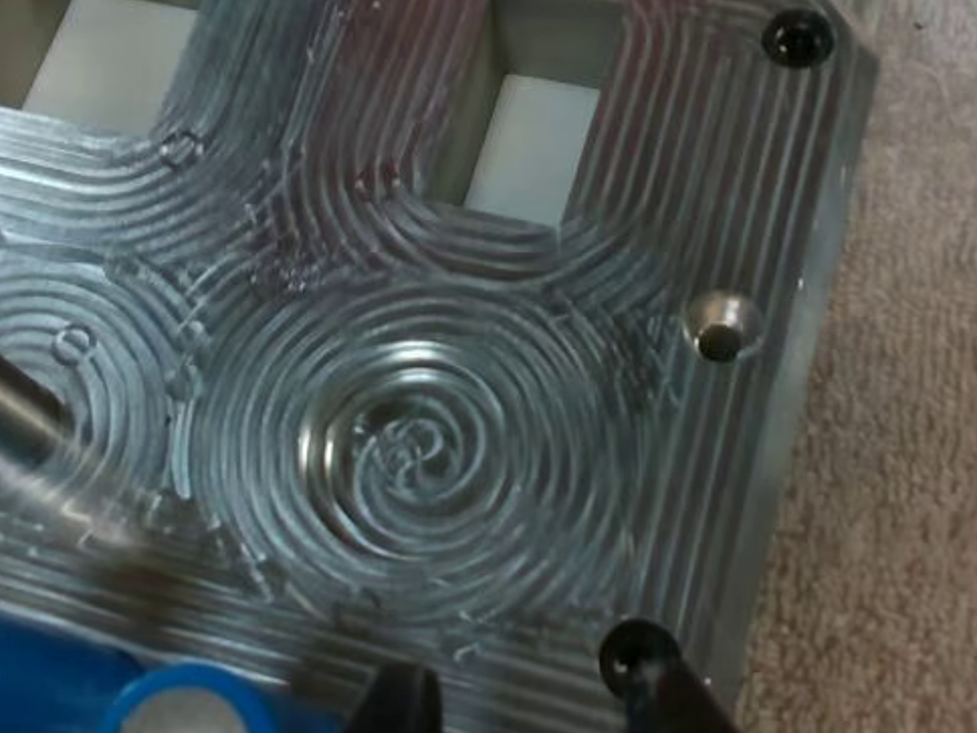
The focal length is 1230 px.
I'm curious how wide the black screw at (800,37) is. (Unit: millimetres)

Around 10 millimetres

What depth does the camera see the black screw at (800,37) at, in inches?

Around 7.3 inches

